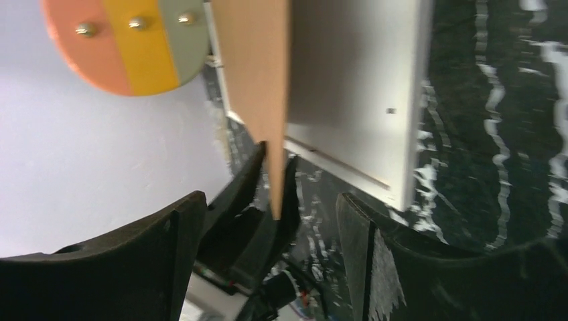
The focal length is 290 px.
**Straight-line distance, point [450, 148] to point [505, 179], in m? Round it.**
0.04 meters

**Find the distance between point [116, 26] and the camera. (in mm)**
457 millimeters

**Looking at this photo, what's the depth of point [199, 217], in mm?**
138 millimeters

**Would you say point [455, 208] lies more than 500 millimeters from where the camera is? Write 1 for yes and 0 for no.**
0

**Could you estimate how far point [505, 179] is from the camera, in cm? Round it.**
19 centimeters

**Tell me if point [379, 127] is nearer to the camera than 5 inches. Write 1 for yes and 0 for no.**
0

